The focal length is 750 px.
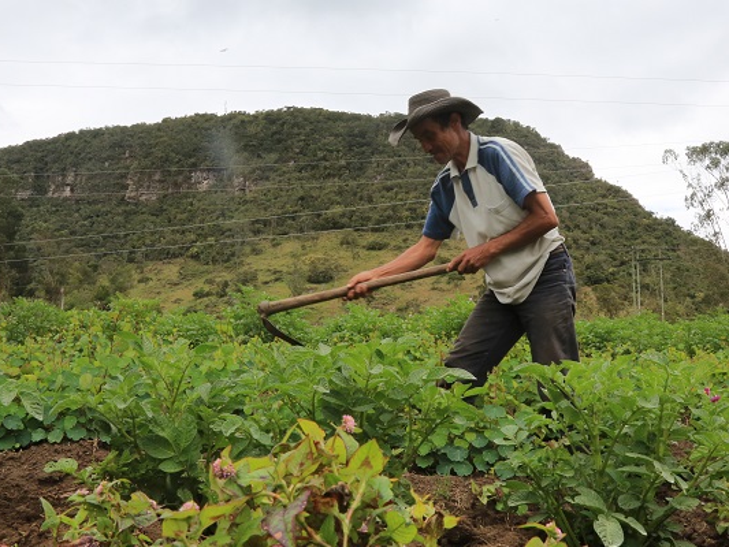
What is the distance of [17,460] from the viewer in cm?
360

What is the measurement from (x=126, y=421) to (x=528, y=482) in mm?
1424

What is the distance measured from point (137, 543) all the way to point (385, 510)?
26.7 inches

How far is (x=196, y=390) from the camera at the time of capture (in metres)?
2.52

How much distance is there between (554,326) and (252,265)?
61.4 metres

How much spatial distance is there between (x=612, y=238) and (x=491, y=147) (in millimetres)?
62989

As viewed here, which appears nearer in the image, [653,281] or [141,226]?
[653,281]

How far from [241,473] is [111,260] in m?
67.9

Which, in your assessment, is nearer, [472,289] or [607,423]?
[607,423]

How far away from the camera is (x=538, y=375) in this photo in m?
2.38

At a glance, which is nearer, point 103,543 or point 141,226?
point 103,543

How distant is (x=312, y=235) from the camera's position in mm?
70000

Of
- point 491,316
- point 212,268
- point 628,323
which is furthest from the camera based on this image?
point 212,268

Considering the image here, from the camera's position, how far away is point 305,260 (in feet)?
202

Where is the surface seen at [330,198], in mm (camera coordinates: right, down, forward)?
(-3581, -7893, 80142)

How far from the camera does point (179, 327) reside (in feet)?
35.8

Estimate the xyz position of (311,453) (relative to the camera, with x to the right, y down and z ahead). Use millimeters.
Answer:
(-86, 291, 1225)

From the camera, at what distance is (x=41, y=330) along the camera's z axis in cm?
1328

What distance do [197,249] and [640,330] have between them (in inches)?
2383

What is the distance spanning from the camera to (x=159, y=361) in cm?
254

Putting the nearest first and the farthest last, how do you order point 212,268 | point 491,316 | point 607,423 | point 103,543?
point 103,543, point 607,423, point 491,316, point 212,268

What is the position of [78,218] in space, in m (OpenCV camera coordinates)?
(-29.03, -5.64, 78.31)

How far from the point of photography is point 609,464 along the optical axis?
237 cm
